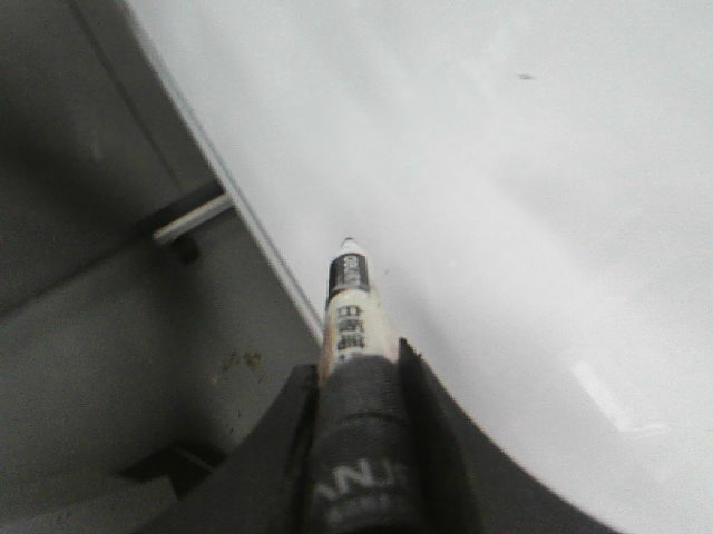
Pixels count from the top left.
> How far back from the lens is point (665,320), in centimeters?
Point (665,320) sits about 24.7 centimeters away.
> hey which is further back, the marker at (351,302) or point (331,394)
That would be the marker at (351,302).
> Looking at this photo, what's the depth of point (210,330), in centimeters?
It's roughly 120.4 centimeters from the lens.
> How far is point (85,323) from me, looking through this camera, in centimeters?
123.0 centimeters, roughly.
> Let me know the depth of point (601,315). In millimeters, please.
About 269 millimeters.
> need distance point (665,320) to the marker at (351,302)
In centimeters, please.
About 17.2 centimeters apart.
